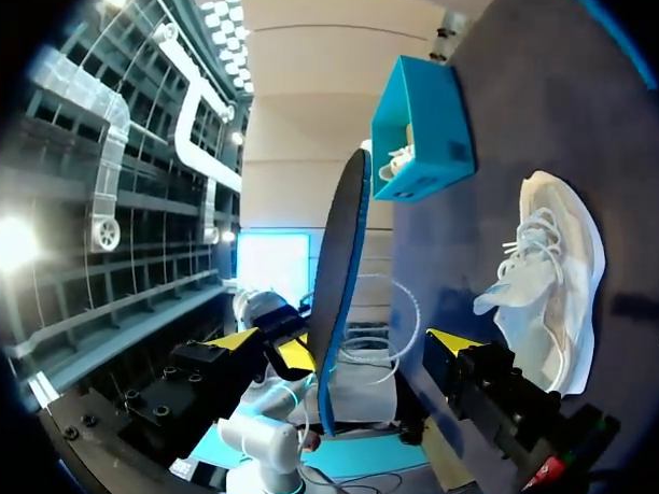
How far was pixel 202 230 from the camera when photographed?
545.7 cm

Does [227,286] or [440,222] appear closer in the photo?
[440,222]

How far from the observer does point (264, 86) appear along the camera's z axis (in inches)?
72.51

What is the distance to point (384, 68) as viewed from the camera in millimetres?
1645

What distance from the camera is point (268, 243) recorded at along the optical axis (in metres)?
1.909

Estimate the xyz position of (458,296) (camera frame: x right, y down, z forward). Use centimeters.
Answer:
(28.8, 11.1, 44.2)

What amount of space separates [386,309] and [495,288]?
6.816 ft

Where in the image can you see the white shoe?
[549,270]

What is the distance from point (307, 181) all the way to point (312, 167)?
0.143 metres

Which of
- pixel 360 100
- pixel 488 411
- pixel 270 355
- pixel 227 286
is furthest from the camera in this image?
pixel 227 286

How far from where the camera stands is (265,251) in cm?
190.6

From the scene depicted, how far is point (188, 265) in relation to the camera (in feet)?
18.113

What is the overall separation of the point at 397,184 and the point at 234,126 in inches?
254.59

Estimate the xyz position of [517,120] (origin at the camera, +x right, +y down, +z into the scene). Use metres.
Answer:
(0.297, -0.209, 0.226)

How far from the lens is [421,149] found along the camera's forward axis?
14.36 inches

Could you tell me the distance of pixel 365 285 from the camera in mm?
2082

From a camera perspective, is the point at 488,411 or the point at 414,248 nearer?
the point at 488,411

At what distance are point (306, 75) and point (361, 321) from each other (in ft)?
8.191
